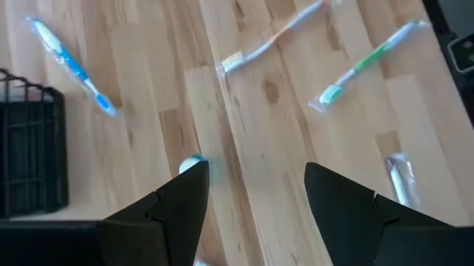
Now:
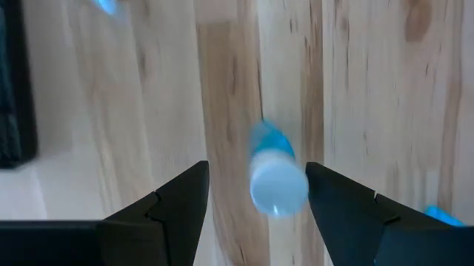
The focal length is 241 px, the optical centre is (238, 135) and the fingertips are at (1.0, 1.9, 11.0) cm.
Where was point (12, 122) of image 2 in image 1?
[58, 182]
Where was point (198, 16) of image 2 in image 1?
[159, 109]
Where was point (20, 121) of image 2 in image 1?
[62, 182]
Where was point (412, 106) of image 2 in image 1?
[284, 136]
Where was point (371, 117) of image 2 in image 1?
[263, 146]
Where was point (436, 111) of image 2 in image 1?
[297, 137]
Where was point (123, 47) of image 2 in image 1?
[120, 132]
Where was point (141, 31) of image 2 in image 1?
[129, 122]
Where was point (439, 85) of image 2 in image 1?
[294, 123]
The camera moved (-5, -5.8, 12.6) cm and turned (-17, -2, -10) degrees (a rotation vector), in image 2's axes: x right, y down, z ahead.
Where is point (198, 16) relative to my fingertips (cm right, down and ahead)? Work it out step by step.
Match in image 1: (159, 109)
Lens distortion: small
Without the rotation = (159, 109) rotated by (17, 2, 10) degrees = (174, 19)
Shift in x = 174 - 198 = -24 px
Pixels from centre = 174 - 238 = -64 px
Depth = (focal length * move right - pixels from centre * move ahead) / shift = (241 * (-5) - (-64) * 12.6) / (-24) = (-1205 - (-806.4)) / (-24) = -398.6 / (-24) = 16.6 cm
Right of the camera = (x - centre x) * depth / focal length = (198 - 238) * 16.6 / 241 = -2.8 cm
Down from the camera = (y - centre y) * depth / focal length = (16 - 135) * 16.6 / 241 = -8.2 cm
From the fingertips = (right, down, depth) - fingertips = (-2.8, -8.2, 16.6) - (1.0, 1.9, 11.0) = (-3.8, -10.1, 5.6) cm
Between the fingers? no
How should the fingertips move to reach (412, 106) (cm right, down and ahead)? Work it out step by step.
Match in image 1: (284, 136)
Lens distortion: small
Without the rotation = (284, 136) rotated by (17, 2, 10) degrees = (300, 72)
Shift in x = 300 - 412 = -112 px
Pixels from centre = 300 - 238 = 62 px
Depth = (focal length * move right - pixels from centre * move ahead) / shift = (241 * (-5) - 62 * 12.6) / (-112) = (-1205 - 781.2) / (-112) = -1986.2 / (-112) = 17.7 cm
Right of the camera = (x - centre x) * depth / focal length = (412 - 238) * 17.7 / 241 = 12.8 cm
Down from the camera = (y - centre y) * depth / focal length = (106 - 135) * 17.7 / 241 = -2.1 cm
From the fingertips = (right, down, depth) - fingertips = (12.8, -2.1, 17.7) - (1.0, 1.9, 11.0) = (11.8, -4.0, 6.7) cm
Between the fingers? no
